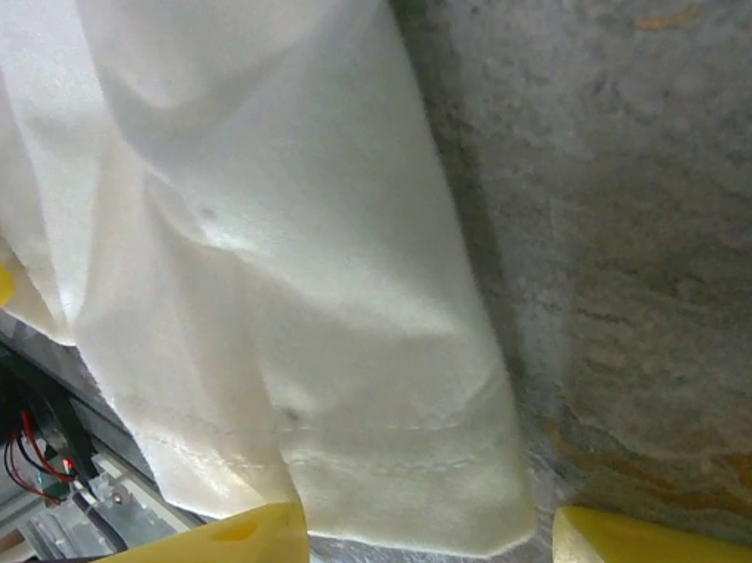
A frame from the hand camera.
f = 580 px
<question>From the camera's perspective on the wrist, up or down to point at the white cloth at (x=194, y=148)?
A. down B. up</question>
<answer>B</answer>
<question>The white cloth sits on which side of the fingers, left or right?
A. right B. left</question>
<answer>B</answer>
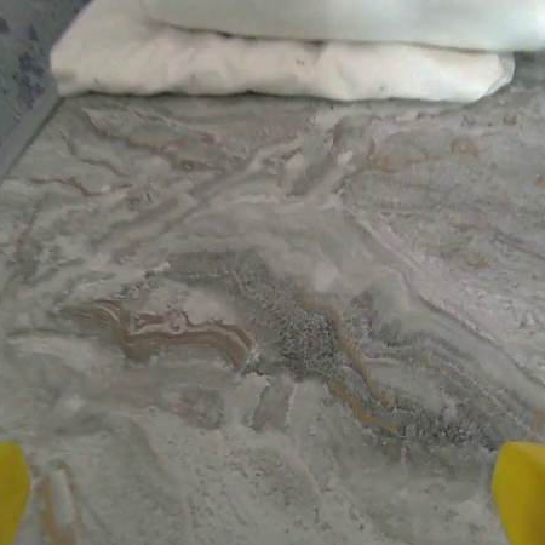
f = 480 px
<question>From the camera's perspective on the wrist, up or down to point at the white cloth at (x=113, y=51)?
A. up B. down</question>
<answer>A</answer>
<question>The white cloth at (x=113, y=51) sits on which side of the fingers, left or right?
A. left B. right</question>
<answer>A</answer>
